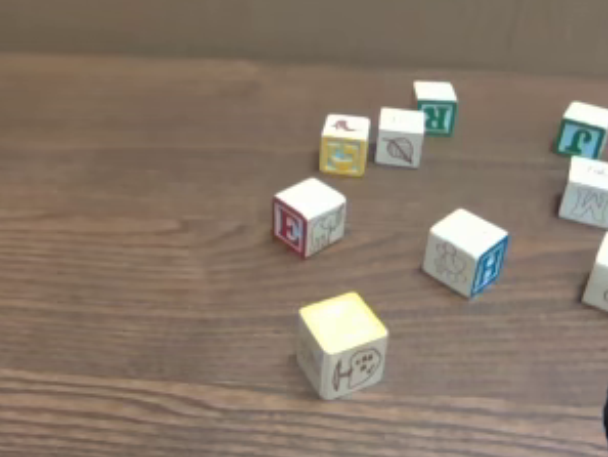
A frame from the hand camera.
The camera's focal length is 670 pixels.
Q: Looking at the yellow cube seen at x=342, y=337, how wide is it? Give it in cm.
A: Just about 4.3 cm.
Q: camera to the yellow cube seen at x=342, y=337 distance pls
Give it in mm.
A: Roughly 282 mm.
